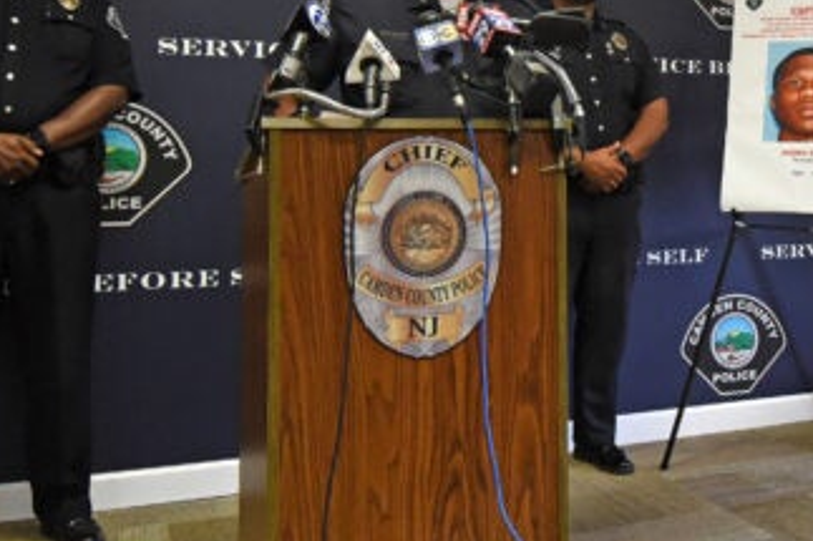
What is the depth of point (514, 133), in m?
1.62
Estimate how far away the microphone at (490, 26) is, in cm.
170.3
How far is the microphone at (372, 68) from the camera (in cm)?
155.4
